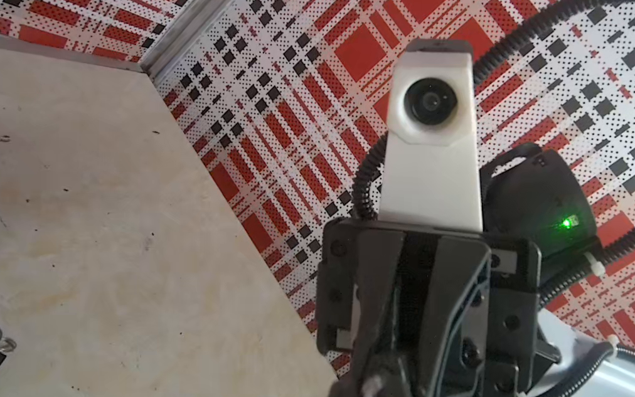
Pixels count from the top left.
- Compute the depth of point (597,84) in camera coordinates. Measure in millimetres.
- Around 580 mm.
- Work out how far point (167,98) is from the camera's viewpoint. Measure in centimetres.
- The camera is 88.0 cm from point (167,98).
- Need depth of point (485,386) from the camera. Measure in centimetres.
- Roughly 17.9 cm from the viewpoint.
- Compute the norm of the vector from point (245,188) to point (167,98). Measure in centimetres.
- Looks like 23.9 cm.
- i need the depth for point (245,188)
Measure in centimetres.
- Estimated at 83.7 cm.
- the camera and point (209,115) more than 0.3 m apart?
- yes
